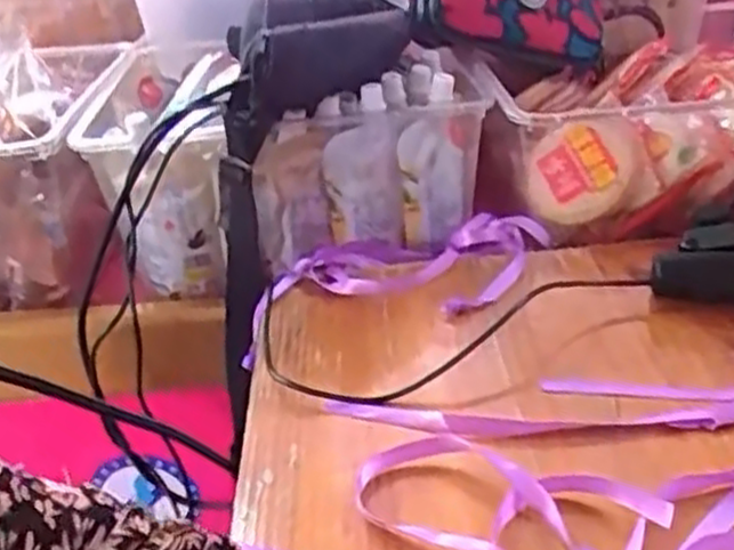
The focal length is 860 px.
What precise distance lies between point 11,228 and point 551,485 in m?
0.458

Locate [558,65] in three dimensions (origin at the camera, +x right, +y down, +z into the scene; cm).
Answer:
(17.0, -18.6, 75.5)

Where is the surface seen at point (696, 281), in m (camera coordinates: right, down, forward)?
(0.202, 0.004, 0.516)

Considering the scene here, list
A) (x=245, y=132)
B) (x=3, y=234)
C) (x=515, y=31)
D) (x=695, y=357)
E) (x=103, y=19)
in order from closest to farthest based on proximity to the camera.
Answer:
(x=695, y=357)
(x=245, y=132)
(x=3, y=234)
(x=515, y=31)
(x=103, y=19)

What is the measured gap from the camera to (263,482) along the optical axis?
425mm

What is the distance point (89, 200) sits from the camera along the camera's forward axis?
70.1 centimetres

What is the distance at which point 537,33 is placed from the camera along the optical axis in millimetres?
762

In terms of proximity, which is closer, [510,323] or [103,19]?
[510,323]

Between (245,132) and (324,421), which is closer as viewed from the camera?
(324,421)

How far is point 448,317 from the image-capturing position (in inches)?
20.70

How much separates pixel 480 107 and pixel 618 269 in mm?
150

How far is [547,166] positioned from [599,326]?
0.528 feet

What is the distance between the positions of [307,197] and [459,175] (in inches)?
4.83

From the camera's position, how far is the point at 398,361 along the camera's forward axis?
493 millimetres

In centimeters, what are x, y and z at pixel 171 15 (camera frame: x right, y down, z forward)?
(-19.3, -25.7, 85.9)

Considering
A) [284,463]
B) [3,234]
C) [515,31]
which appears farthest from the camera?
[515,31]

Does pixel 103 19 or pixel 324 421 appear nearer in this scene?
pixel 324 421

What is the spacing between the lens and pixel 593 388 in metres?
0.453

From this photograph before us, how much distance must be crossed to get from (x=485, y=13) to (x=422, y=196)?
7.33 inches

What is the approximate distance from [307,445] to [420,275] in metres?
0.179

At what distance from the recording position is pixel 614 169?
2.008ft

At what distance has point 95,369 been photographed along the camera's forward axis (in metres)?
0.613

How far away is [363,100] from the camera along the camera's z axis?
625 millimetres
